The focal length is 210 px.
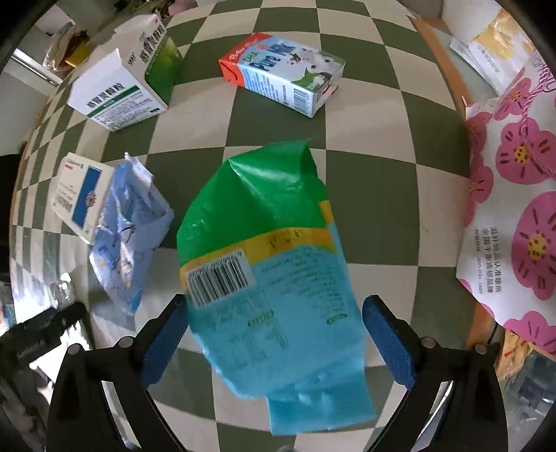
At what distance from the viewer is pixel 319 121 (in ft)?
0.536

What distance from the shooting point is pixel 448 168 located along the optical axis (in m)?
0.151

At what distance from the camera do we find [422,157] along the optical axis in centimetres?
15.4

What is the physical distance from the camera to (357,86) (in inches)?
6.34

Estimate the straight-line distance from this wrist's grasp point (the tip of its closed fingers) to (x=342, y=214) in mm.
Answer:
76

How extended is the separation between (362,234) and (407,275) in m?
0.053

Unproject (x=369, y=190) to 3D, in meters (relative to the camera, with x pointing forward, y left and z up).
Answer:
(0.155, -0.073, 0.037)

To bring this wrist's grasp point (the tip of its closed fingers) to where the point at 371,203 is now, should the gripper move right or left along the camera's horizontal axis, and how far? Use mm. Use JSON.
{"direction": "right", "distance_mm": 73}

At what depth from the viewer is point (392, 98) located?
6.19 inches

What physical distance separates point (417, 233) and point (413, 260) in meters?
0.022

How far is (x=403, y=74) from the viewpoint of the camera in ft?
0.498

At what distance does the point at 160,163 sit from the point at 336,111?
0.170 meters

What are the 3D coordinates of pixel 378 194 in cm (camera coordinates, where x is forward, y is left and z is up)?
(15.4, -8.1, 3.4)

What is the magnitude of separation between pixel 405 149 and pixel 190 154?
0.631 feet

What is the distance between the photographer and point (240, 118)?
169 millimetres

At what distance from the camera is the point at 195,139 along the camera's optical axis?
171 mm

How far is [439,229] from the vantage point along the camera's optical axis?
0.146 meters

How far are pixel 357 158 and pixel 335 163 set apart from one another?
20 mm

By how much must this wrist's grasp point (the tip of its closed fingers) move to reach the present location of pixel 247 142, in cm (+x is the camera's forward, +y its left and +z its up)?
(3.8, 2.5, 11.6)

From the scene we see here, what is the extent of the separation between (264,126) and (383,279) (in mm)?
159

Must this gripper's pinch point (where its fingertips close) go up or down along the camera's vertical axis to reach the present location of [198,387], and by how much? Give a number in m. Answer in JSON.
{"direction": "down", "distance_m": 0.109}

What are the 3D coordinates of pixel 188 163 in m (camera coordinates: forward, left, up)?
(0.170, 0.078, 0.065)
